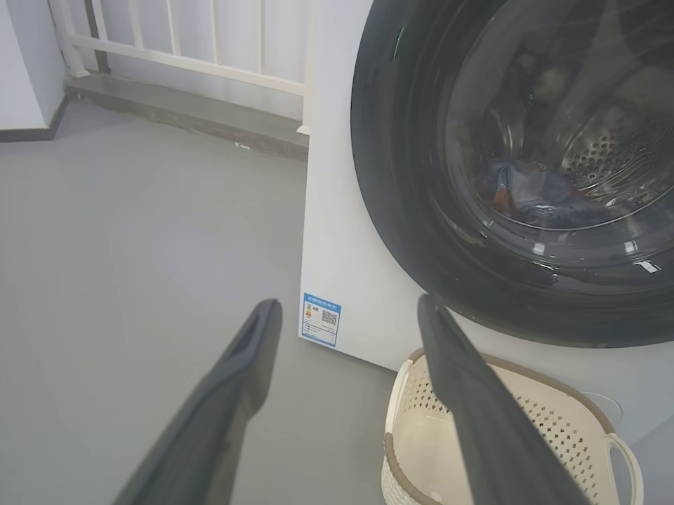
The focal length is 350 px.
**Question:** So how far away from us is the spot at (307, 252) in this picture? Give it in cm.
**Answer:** 51.2 cm

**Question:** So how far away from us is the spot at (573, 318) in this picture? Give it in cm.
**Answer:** 36.4 cm

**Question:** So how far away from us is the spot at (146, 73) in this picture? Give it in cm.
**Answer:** 135.8 cm

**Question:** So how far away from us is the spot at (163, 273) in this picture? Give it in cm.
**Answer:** 76.1 cm

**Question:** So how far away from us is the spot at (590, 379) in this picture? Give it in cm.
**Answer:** 45.1 cm

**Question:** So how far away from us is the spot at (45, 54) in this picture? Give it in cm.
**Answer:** 117.3 cm

